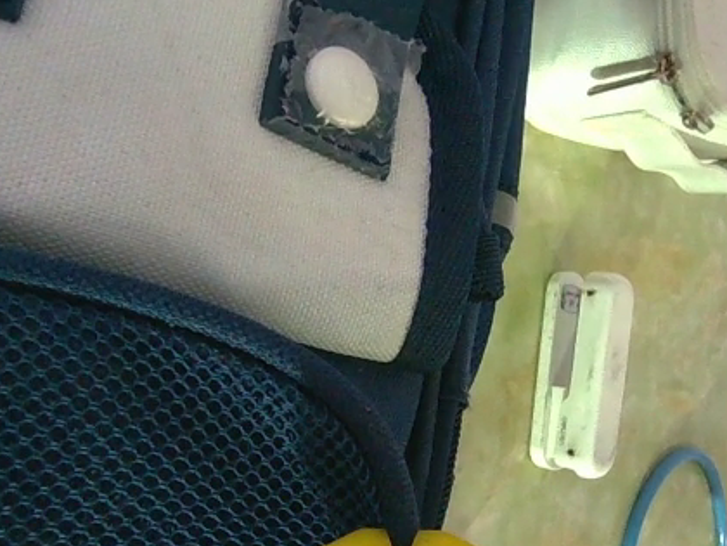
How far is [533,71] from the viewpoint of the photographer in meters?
0.33

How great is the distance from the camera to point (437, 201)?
0.12m

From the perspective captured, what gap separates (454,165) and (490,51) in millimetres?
29

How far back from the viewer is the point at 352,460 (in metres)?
0.10

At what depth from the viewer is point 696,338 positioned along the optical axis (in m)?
0.49

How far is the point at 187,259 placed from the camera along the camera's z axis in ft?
0.32

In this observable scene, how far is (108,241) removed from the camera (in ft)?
0.30

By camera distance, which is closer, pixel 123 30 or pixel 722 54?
pixel 123 30

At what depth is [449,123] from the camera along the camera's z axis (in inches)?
4.77

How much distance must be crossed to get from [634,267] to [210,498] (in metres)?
0.39

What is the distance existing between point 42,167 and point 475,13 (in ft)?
0.27

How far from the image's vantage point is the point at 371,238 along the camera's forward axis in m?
0.11

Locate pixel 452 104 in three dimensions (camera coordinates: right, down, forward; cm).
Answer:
(1.6, -3.0, 12.2)

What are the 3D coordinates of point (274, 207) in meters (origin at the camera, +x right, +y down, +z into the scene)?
(-0.013, -0.010, 0.104)

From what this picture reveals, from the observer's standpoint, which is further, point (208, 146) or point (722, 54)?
point (722, 54)

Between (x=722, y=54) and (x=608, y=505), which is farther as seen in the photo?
(x=608, y=505)
